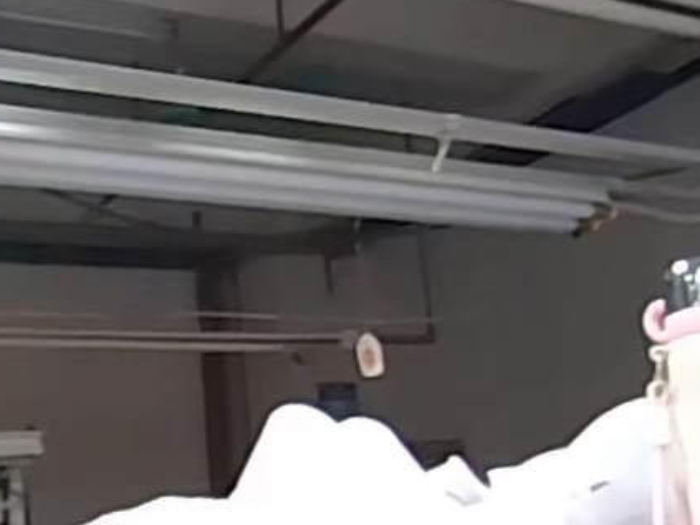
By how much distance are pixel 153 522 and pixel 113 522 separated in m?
0.034

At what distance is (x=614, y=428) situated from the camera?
2.678ft

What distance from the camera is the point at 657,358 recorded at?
0.762 metres

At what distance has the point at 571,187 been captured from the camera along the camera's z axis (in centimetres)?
215.2

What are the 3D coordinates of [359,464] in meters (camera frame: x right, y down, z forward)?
(0.007, 0.140, 0.818)

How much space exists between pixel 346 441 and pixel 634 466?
19.4 centimetres

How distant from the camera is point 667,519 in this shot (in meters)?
0.745

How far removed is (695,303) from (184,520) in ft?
1.309

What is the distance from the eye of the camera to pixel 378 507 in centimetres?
80.6

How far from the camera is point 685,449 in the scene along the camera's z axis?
0.740 m

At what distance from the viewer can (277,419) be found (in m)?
0.823

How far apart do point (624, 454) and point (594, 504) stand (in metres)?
0.057

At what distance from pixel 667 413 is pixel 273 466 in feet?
0.886

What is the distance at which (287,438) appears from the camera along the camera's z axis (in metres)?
0.823

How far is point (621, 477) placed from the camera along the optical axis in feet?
2.652

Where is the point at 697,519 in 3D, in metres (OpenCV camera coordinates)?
(0.213, 0.158, 0.733)

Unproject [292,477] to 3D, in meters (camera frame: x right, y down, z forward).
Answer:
(-0.041, 0.150, 0.820)
